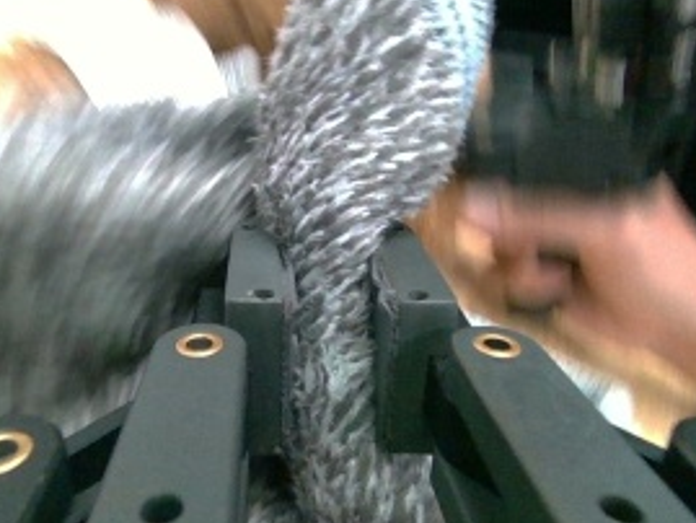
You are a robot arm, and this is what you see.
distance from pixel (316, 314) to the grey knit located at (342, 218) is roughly 1.7cm
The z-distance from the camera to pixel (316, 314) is 9.6cm.
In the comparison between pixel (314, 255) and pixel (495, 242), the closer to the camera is pixel (314, 255).
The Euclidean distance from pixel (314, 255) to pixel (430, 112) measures 3.1cm.
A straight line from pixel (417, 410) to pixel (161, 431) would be 4.2cm long.
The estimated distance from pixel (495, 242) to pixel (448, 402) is 17.0cm.
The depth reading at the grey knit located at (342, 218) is 9.8cm.
